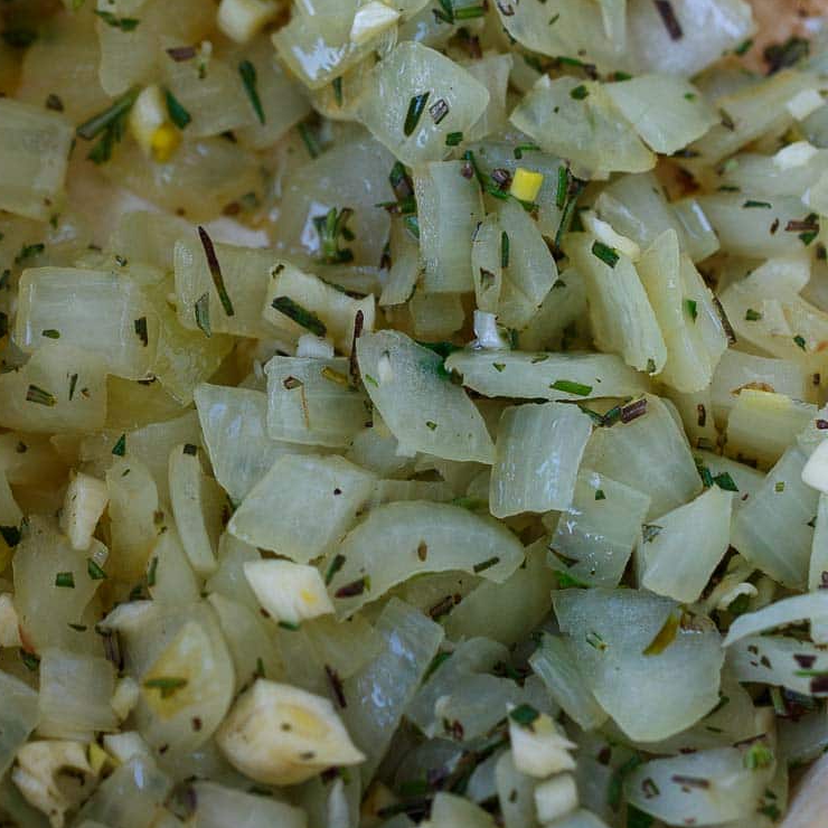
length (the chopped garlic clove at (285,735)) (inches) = 0.6
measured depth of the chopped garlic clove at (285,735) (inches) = 10.2
